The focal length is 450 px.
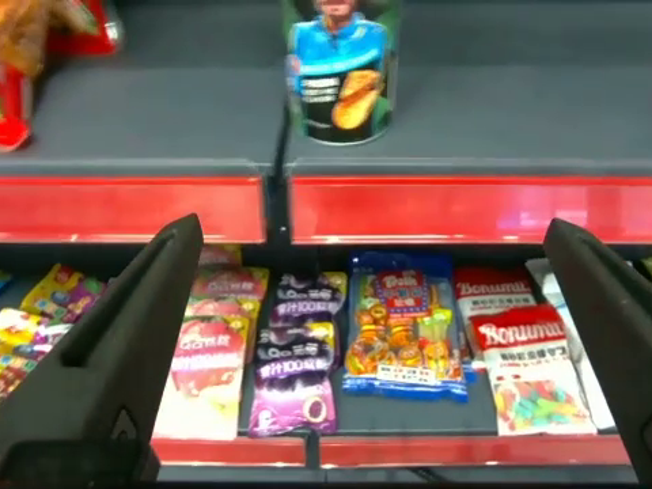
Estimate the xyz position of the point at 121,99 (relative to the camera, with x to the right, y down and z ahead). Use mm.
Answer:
(-151, -107, 338)

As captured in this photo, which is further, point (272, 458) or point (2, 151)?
point (272, 458)

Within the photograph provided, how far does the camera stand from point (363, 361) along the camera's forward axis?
0.597 m

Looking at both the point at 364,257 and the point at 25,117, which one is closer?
the point at 25,117

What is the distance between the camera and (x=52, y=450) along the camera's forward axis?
6.6cm

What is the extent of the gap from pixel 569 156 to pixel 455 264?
49.0cm

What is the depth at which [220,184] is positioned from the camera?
271mm

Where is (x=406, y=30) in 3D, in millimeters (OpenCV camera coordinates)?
(76, -201, 420)

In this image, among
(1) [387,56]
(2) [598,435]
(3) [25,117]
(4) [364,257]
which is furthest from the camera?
(4) [364,257]

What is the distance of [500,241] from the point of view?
0.267m

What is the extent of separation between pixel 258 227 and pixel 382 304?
0.408 metres

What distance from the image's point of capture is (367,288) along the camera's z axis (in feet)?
2.206

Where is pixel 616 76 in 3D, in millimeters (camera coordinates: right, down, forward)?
(229, -133, 345)

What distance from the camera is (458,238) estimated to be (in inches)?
10.55

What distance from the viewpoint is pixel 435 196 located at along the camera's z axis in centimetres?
26.1

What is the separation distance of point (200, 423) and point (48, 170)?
15.79 inches

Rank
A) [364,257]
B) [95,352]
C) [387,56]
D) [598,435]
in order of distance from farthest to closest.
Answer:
[364,257] > [598,435] > [387,56] > [95,352]

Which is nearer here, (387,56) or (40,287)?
(387,56)

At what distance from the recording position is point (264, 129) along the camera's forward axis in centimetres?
30.0

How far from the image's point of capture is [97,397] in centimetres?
7.5

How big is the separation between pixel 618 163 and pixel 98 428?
0.293 meters

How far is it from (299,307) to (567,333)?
0.386m

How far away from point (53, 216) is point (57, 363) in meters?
0.242
